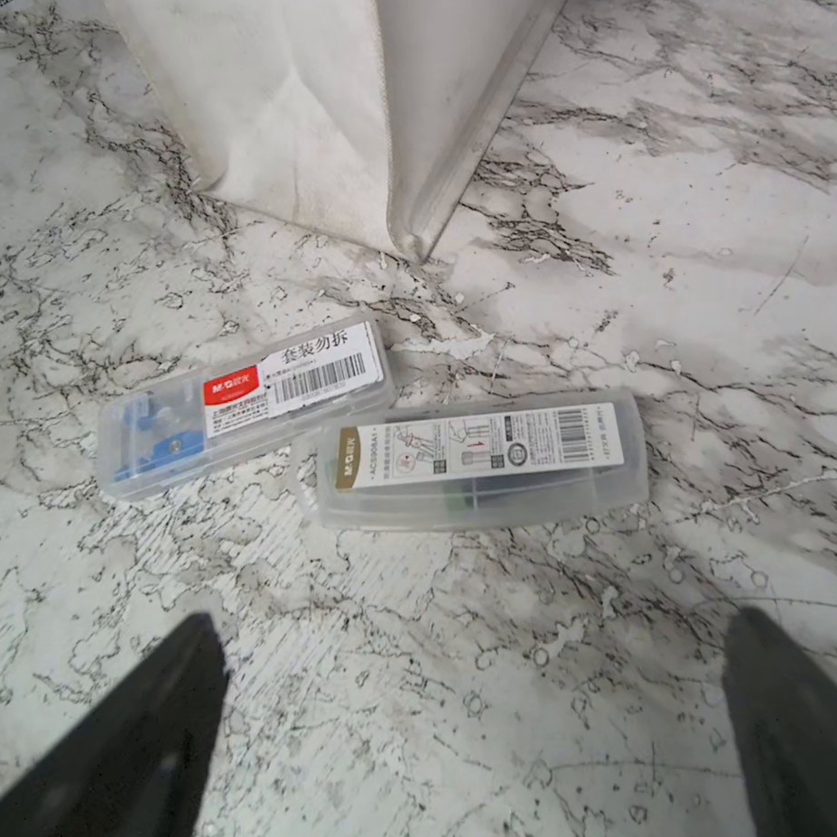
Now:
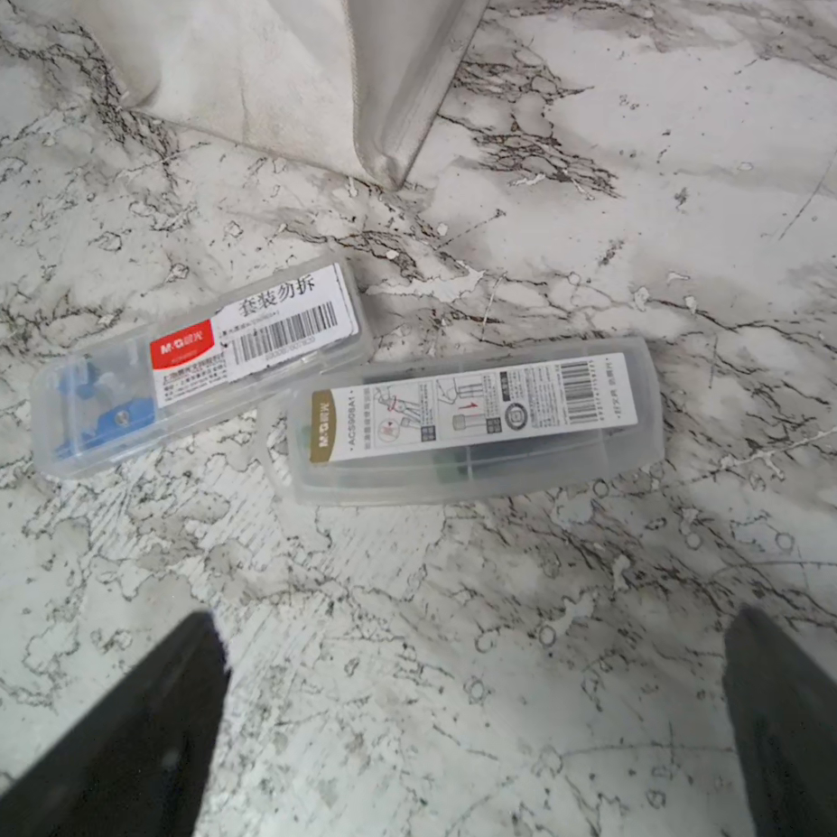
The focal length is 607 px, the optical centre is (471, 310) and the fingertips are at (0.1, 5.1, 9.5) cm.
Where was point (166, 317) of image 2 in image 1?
[217, 364]
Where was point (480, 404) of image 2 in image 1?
[486, 442]
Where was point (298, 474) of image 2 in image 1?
[324, 500]
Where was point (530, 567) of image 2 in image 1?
[527, 594]
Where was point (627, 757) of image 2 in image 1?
[611, 773]
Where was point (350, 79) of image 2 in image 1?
[387, 171]
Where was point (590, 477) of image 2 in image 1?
[582, 514]
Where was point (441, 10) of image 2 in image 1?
[463, 118]
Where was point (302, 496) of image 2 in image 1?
[326, 519]
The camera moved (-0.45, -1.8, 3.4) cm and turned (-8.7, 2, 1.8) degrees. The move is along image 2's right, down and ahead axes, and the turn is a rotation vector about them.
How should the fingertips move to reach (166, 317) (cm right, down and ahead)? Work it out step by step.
In image 1: (217, 364)
Lens distortion: small, but non-square pixels can throw off triangulation
Depth by eye ~ 25.4 cm
Right of the camera = (x - centre x) * depth / focal length = (166 - 471) * 25.4 / 607 = -12.8 cm
Down from the camera = (y - centre y) * depth / focal length = (317 - 310) * 25.4 / 607 = 0.3 cm
Offset = (right, down, depth) - fingertips = (-12.8, 0.3, 25.4) - (0.1, 5.1, 9.5) = (-12.9, -4.8, 15.9) cm
Between the fingers? no
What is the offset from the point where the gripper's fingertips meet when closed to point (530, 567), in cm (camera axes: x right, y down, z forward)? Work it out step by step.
In image 1: (527, 594)
Lens distortion: small
Without the rotation = (527, 594) rotated by (8.7, -2, -1.8) degrees = (510, 486)
Shift in y = 486 - 567 = -81 px
Pixels from centre = 486 - 310 = 176 px
Depth = (focal length * move down - pixels from centre * move ahead) / shift = (607 * (-1.8) - 176 * 3.4) / (-81) = (-1092.6 - 598.4) / (-81) = -1691 / (-81) = 20.9 cm
Right of the camera ~ 2.0 cm
Down from the camera ~ 8.3 cm
Offset = (right, down, depth) - fingertips = (2.0, 8.3, 20.9) - (0.1, 5.1, 9.5) = (1.9, 3.2, 11.4) cm
Between the fingers? no
